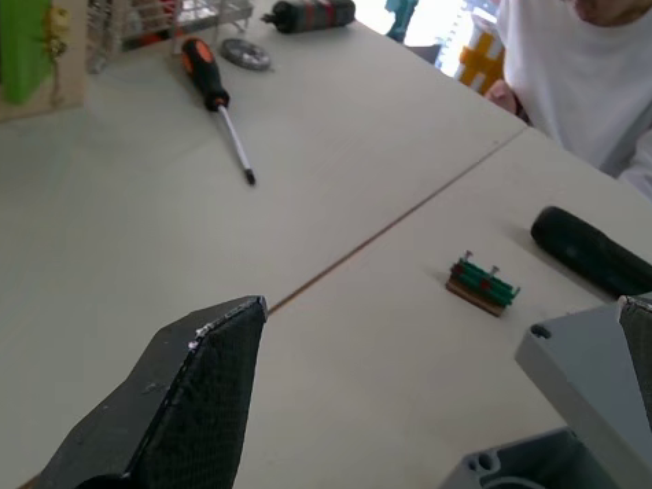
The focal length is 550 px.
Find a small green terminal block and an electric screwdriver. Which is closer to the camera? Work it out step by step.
Small green terminal block: pixel (483, 285), depth ≈ 37.2 cm
Electric screwdriver: pixel (610, 258), depth ≈ 44.7 cm
Depths: 37.2 < 44.7
Answer: small green terminal block
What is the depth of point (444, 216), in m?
0.45
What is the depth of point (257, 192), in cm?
38.2
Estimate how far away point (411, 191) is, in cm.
46.0
